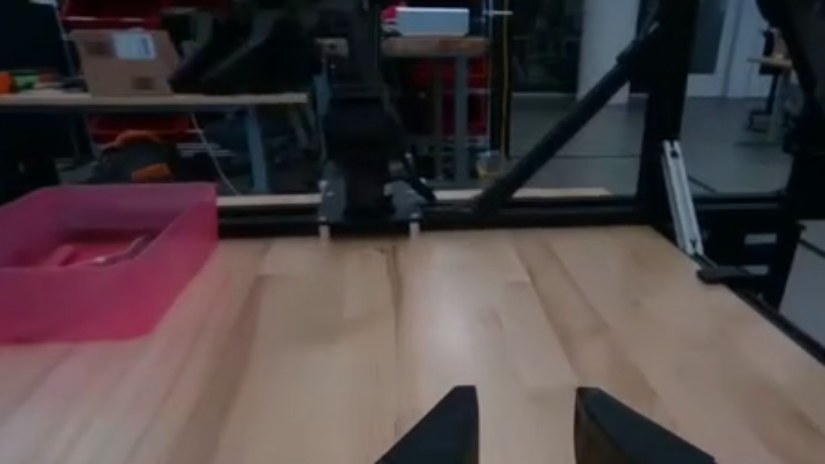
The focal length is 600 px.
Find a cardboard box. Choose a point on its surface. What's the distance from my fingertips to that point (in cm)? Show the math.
Where the fingertips would meet: pixel (541, 421), depth ≈ 11.0 cm
Cardboard box: pixel (129, 57), depth ≈ 230.9 cm
Forward = object depth − fingertip depth = 230.9 − 11.0 = 219.9 cm
Right of the fingertips ≈ -141.3 cm
Down from the fingertips ≈ -104.1 cm
Distance = √(forward² + right² + down²) = √(219.9² + (-141.3)² + (-104.1)²) = 281.4 cm
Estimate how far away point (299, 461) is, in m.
0.358
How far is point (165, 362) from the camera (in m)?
0.454
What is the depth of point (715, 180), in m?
3.572
